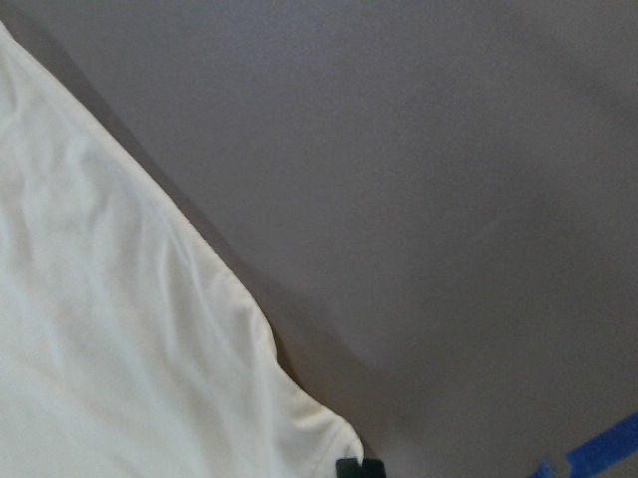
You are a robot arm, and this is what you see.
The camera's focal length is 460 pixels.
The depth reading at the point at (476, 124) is 16.1 cm.
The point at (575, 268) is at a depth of 15.3 cm.
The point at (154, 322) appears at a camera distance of 18.8 cm.
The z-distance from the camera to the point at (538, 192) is 15.6 cm.
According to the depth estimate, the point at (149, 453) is 18.7 cm from the camera.
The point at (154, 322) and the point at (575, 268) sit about 15.8 cm from each other.
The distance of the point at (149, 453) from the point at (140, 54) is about 16.5 cm.
